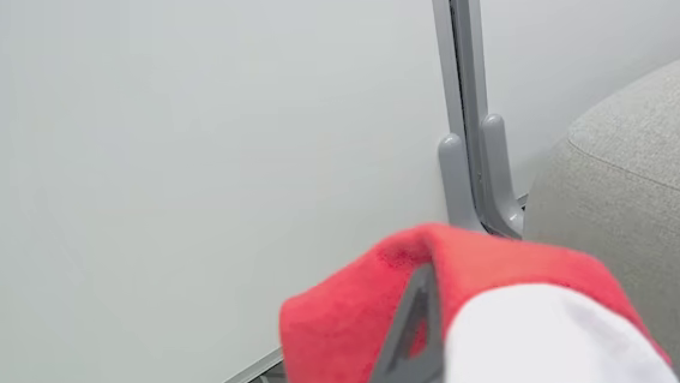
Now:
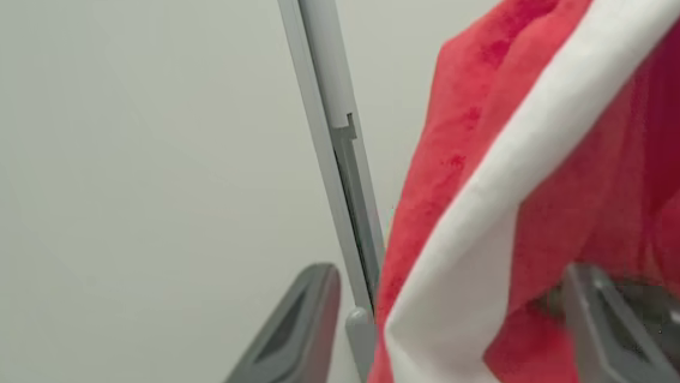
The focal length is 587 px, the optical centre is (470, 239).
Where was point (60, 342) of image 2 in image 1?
[170, 129]
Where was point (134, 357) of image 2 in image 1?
[239, 154]
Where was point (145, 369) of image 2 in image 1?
[249, 167]
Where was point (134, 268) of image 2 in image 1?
[240, 60]
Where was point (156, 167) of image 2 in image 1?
out of view
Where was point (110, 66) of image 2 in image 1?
out of view
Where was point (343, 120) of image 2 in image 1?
out of view
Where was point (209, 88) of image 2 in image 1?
out of view
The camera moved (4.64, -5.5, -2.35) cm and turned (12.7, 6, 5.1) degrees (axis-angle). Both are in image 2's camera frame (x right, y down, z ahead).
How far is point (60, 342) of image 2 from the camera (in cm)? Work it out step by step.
In image 1: (170, 129)
Lens distortion: too large to triangulate
Depth by eye ≈ 54.6 cm
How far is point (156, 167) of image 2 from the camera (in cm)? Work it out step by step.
In image 1: out of view, so can't triangulate
Depth by eye ≈ 58.6 cm
